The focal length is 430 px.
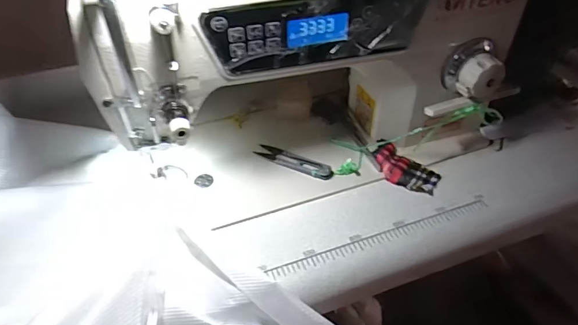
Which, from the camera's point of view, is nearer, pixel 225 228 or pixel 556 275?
pixel 225 228

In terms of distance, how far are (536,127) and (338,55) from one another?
0.961ft

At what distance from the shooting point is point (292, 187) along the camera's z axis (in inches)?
18.55

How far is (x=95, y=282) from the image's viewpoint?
1.114ft

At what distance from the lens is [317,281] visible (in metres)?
0.397

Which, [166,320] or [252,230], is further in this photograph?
[252,230]

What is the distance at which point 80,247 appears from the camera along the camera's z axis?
0.355m

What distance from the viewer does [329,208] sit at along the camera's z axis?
449 millimetres

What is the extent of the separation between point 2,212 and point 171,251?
13.6cm

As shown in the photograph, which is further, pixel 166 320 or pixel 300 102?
pixel 300 102

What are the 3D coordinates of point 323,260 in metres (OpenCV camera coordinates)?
(0.033, 0.093, 0.406)

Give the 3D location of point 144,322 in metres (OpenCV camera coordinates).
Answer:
(-0.111, 0.123, 0.329)

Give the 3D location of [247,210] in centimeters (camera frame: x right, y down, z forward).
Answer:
(-4.2, 4.9, 43.7)

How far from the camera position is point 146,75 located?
1.168 ft

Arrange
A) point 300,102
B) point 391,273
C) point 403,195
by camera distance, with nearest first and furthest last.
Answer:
point 391,273, point 403,195, point 300,102

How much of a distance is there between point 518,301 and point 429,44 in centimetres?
61.5

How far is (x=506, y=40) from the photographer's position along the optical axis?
0.447 metres

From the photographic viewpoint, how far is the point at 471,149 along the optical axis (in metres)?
0.511

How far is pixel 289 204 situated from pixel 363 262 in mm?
97

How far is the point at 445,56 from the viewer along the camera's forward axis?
1.449ft

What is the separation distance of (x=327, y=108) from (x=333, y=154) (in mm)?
76

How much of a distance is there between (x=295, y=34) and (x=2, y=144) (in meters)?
0.319

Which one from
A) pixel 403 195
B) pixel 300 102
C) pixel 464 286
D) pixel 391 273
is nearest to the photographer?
pixel 391 273
